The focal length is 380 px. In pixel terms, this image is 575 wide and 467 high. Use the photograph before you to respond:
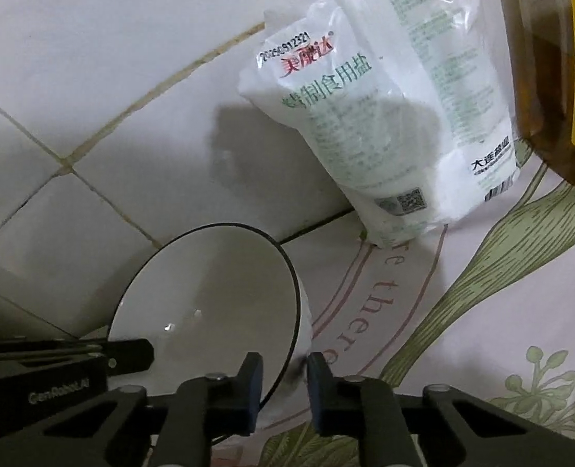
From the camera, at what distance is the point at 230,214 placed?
0.801 feet

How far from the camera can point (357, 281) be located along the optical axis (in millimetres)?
218

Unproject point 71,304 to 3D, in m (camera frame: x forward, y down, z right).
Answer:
(0.282, 0.055, -0.179)

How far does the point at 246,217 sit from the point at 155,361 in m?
0.107

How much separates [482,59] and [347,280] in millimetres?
141

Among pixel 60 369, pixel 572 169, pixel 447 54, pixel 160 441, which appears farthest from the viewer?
pixel 572 169

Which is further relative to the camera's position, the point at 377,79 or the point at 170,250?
the point at 170,250

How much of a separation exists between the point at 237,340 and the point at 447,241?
0.407 ft

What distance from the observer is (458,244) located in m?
0.198

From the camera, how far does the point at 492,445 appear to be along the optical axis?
0.057m

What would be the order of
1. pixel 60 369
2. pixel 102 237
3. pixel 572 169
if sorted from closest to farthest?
pixel 60 369 → pixel 572 169 → pixel 102 237

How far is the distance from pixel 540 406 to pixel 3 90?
0.299 metres

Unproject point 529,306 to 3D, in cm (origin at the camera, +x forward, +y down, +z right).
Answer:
(16.3, 3.3, 12.1)

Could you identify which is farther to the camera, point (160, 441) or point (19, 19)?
point (19, 19)

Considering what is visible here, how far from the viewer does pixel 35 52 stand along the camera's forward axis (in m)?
0.140

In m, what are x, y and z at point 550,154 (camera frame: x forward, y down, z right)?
(0.193, -0.052, 0.159)

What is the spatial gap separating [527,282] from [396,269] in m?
0.074

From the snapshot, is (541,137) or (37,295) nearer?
(541,137)

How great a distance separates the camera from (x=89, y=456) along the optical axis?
2.10 inches

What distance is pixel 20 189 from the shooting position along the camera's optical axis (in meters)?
0.194

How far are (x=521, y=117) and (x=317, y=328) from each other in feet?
0.602

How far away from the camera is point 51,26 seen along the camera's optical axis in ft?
0.439

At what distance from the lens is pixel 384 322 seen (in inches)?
7.72
